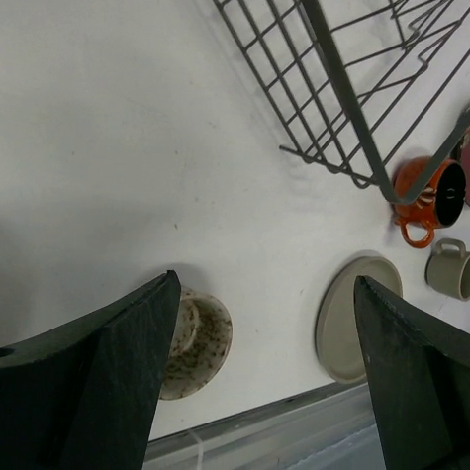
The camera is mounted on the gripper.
in the image, relative to the mug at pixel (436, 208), is the rack at pixel (331, 73) left or right?
Left

Is the cup at a distance of more than 60 centimeters from the gripper's fingertips, in a straight line?
Nope

quick depth q: does the mug need to go farther from the cam or closer to the cam to get to the rack at pixel (331, 73)?
Closer

To reach the mug, which vertical direction in the picture must the rack at pixel (331, 73) travel?
Down

